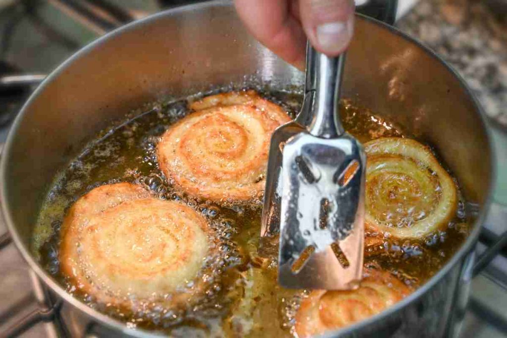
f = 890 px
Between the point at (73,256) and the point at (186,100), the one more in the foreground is the point at (73,256).
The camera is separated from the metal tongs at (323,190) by 0.48 metres.
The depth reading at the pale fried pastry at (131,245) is 0.53 metres.
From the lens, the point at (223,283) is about 0.53 metres away.
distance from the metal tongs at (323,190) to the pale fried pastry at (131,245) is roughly 0.13 metres
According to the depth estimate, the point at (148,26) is 0.63 metres from the camera.
